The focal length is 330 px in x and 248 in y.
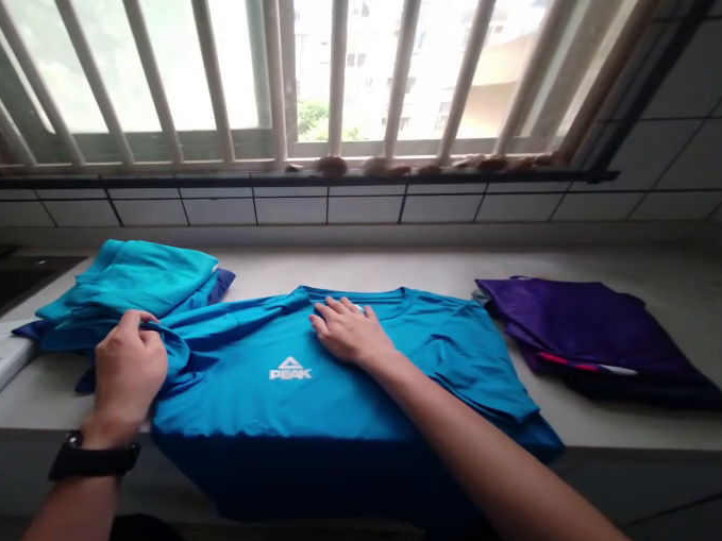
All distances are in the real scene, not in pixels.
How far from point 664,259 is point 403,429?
76.6cm

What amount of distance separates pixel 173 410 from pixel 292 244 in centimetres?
52.4

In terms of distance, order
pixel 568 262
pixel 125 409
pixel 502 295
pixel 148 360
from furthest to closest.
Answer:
pixel 568 262 > pixel 502 295 > pixel 148 360 > pixel 125 409

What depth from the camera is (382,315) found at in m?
0.50

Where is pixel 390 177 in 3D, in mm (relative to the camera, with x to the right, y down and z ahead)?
(49, -228, 673)

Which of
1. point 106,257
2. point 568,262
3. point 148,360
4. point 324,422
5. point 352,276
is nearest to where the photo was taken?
point 148,360

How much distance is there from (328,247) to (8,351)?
59.4 centimetres

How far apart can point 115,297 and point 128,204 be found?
420mm

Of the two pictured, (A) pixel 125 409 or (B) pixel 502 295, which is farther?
(B) pixel 502 295

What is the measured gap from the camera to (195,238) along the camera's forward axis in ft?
2.28

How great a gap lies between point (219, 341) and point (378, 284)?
0.30 m

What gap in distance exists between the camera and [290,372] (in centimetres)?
38.0

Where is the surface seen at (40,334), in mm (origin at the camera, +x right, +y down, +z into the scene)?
(-417, 109, 360)

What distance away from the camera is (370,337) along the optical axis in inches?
16.08

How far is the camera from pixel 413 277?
2.057 feet

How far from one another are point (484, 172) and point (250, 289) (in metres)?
0.52

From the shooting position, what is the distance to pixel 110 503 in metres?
0.20

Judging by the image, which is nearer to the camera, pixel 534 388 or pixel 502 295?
pixel 534 388

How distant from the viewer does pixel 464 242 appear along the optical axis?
2.624 feet

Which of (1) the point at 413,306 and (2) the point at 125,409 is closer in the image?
(2) the point at 125,409

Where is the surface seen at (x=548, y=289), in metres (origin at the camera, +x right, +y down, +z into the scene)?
(0.272, 0.041, 0.564)

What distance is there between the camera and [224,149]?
0.61 meters

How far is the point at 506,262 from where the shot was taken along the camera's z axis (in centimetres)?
72.1
